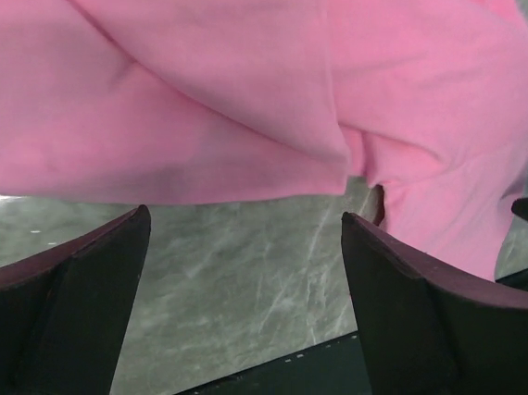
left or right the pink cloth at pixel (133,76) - Left.
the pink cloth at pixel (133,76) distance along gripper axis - 0.075m.
